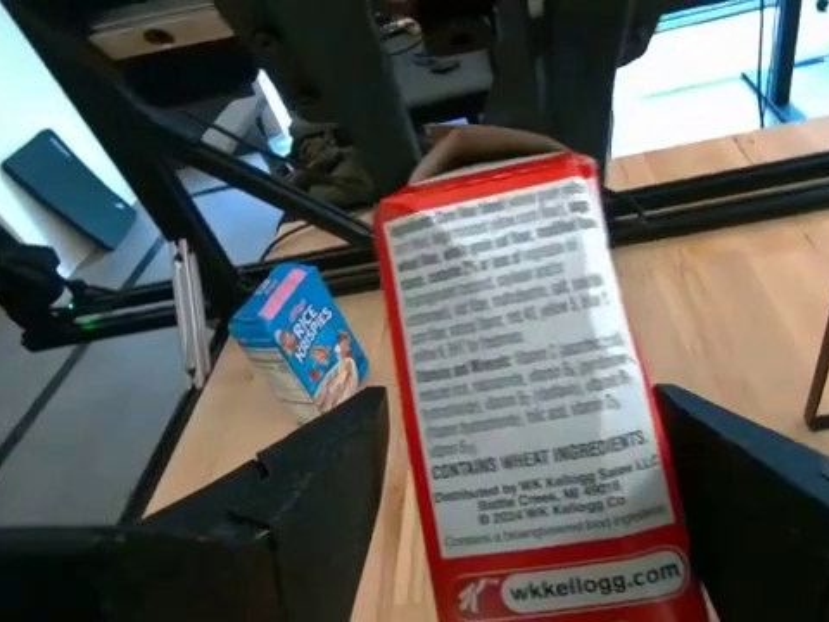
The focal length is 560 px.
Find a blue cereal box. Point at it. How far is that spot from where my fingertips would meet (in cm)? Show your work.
Where the fingertips would meet: pixel (528, 408), depth ~ 10.9 cm
Blue cereal box: pixel (287, 327), depth ~ 42.5 cm
Ahead = object depth - fingertip depth = 42.5 - 10.9 = 31.6 cm
Right of the fingertips ~ -15.2 cm
Down from the fingertips ~ -0.8 cm
Straight-line distance = sqrt(ahead**2 + right**2 + down**2) = sqrt(31.6**2 + (-15.2)**2 + (-0.8)**2) = 35.1 cm
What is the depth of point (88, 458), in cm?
176.7
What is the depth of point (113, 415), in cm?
190.1
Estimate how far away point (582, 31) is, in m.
0.109
